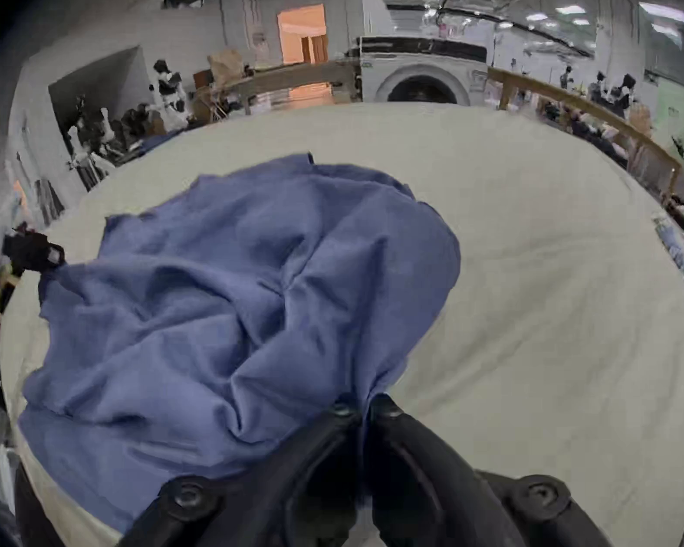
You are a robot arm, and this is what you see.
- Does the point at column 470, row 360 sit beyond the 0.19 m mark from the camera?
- No.
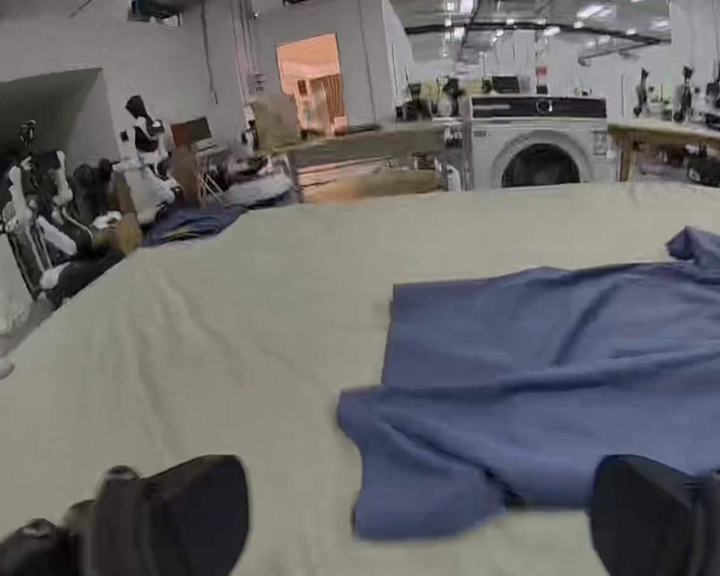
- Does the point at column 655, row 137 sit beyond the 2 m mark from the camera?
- No.
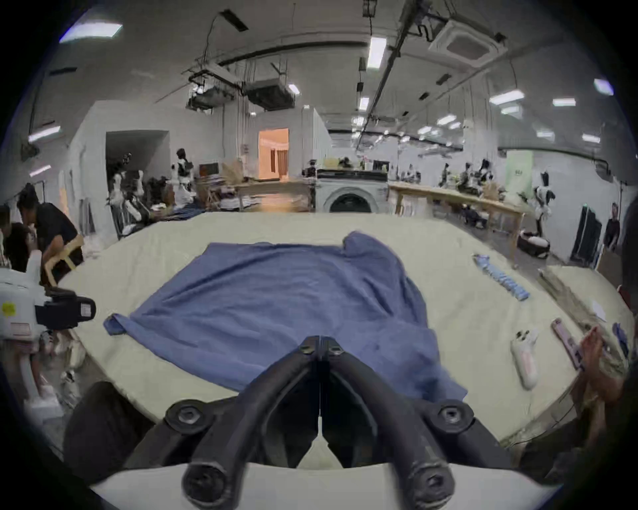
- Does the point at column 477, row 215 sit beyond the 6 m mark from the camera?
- No.
